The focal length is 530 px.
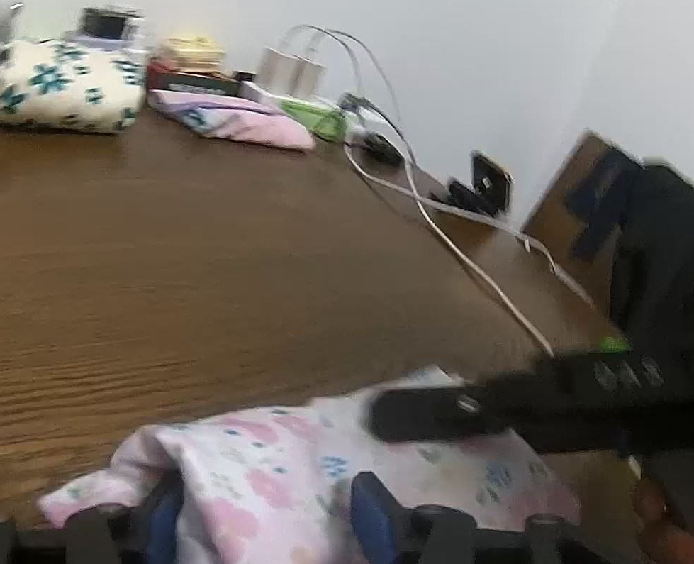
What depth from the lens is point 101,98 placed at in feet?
1.244

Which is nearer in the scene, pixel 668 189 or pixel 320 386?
pixel 320 386

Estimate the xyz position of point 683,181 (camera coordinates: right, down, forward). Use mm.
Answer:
(607, -202, 801)

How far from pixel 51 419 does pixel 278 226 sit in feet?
0.765

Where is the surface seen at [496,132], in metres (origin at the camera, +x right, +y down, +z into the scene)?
(0.325, -0.326, 1.077)

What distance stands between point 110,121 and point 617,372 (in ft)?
1.334

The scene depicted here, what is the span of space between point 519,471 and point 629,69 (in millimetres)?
1255

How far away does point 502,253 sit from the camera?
54.0 centimetres

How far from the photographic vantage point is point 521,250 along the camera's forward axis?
22.94 inches

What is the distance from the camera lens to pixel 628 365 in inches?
5.35

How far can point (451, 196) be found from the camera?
23.75 inches

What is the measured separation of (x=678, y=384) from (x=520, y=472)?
6.9 cm

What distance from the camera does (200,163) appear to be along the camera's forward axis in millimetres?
423

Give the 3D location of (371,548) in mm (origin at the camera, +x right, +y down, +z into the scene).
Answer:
(7, 59, 107)

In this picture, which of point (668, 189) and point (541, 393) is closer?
point (541, 393)

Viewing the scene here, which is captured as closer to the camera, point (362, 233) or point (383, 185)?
point (362, 233)

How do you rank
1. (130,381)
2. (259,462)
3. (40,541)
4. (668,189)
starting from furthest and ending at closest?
(668,189)
(130,381)
(259,462)
(40,541)

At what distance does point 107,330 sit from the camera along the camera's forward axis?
0.708 ft

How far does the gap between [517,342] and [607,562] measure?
312 millimetres

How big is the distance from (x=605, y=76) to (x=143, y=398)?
4.289 feet

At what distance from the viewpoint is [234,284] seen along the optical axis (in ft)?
0.942

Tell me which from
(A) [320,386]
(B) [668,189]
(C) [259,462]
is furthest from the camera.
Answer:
(B) [668,189]

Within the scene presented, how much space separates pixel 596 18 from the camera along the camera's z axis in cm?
104.5
